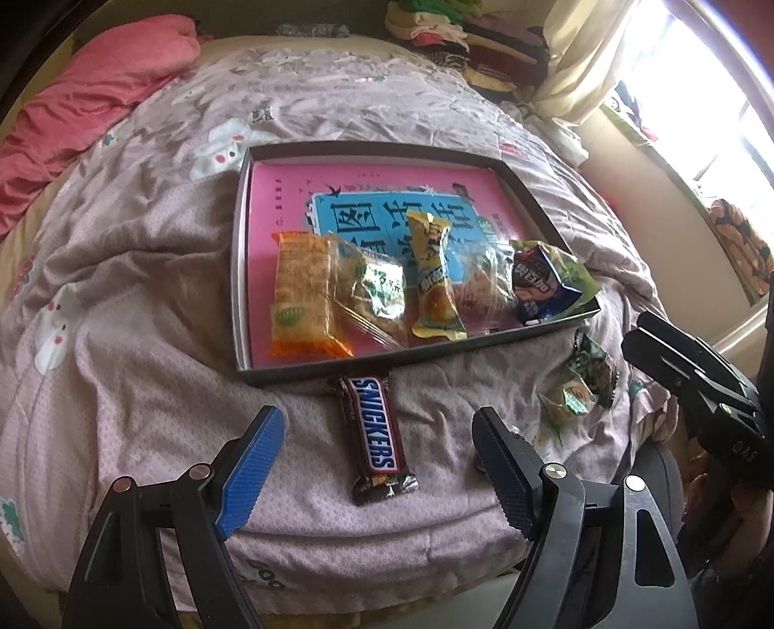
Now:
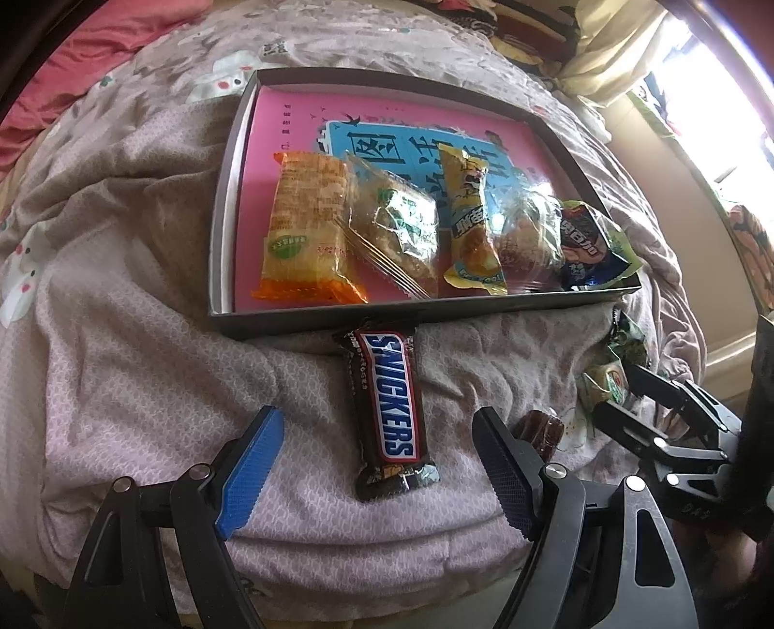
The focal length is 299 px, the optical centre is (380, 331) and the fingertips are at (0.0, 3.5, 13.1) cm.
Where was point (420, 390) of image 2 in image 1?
[397, 418]
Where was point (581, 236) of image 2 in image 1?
[534, 276]
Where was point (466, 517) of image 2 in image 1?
[441, 515]
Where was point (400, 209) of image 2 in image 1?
[373, 280]
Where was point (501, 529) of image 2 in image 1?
[475, 526]
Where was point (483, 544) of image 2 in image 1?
[459, 538]
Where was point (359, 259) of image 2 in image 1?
[344, 323]
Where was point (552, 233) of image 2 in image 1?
[503, 280]
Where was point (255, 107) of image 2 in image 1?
[251, 184]
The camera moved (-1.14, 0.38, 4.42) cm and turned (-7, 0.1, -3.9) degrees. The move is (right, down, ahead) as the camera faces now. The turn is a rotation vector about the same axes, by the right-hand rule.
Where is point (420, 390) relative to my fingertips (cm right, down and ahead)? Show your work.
Match in image 1: (397, 418)
Lens distortion: small
With the camera's turn undone = (397, 418) rotated by (7, -0.1, 3.9) degrees = (391, 380)
Shift in x = 391 − 420 = -29 px
Pixels from centre = 391 − 380 = 11 px
Depth = (focal length × move right − pixels from centre × move ahead) / shift = (299 × (-1.14) − 11 × 4.42) / (-29) = (-340.86 − 48.62) / (-29) = -389.48 / (-29) = 13.4 cm
Right of the camera = (x − centre x) × depth / focal length = (420 − 380) × 13.4 / 299 = 1.8 cm
Down from the camera = (y − centre y) × depth / focal length = (390 − 331) × 13.4 / 299 = 2.6 cm
From the fingertips = (right, down, depth) − fingertips = (1.8, 2.6, 13.4) − (0.0, 3.5, 13.1) = (1.8, -0.9, 0.3) cm
Would the fingertips close on that exact spot? maybe
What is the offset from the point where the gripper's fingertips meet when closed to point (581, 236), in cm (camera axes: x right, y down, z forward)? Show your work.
Match in image 1: (534, 276)
Lens distortion: too large to triangulate
Estimated depth ≈ 16.4 cm
Right of the camera ≈ 13.8 cm
Down from the camera ≈ -6.5 cm
From the fingertips = (right, down, depth) − fingertips = (13.8, -6.5, 16.4) − (0.0, 3.5, 13.1) = (13.8, -10.0, 3.3) cm
Would the fingertips close on that exact spot? no
